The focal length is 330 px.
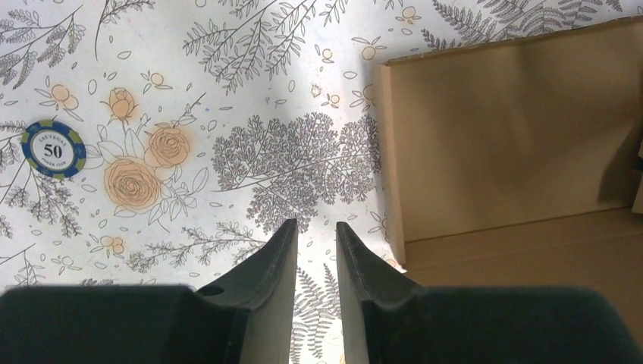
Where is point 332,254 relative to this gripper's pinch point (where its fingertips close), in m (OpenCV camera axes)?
(0.009, 0.034, 0.103)

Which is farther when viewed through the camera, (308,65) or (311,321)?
(311,321)

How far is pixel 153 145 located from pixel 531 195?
0.275 metres

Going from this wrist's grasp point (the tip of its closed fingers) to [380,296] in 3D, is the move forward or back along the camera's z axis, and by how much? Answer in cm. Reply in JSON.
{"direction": "back", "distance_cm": 8.1}

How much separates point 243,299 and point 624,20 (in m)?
0.282

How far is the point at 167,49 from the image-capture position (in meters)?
0.204

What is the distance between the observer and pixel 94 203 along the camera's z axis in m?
0.233

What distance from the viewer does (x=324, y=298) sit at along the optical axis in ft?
0.866

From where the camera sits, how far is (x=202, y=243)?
0.806ft

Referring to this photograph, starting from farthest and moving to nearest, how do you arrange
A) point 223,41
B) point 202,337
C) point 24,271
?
point 24,271
point 223,41
point 202,337

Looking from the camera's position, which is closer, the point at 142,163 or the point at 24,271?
the point at 142,163

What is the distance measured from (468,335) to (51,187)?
11.29 inches

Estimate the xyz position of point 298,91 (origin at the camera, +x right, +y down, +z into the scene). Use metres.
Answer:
(-0.016, -0.062, 0.214)

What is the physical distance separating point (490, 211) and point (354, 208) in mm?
103

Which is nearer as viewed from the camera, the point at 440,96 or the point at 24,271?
the point at 440,96

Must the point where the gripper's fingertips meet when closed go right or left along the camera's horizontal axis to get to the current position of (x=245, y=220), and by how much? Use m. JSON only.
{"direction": "left", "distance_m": 0.055}

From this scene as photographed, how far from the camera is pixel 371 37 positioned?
0.205 metres

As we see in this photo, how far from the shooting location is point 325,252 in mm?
251

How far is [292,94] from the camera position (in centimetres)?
21.5

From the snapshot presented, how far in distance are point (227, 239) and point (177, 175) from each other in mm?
59

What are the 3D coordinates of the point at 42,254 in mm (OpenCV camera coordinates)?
(-213, 52, 245)

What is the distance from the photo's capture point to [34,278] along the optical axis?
0.251m

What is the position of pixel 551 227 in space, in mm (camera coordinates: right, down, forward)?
(172, 31, 243)

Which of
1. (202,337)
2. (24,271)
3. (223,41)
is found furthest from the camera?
(24,271)

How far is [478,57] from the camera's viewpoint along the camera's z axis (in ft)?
0.688

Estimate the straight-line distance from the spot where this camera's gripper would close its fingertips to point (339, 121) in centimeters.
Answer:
9.6

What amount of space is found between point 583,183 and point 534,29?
0.393ft
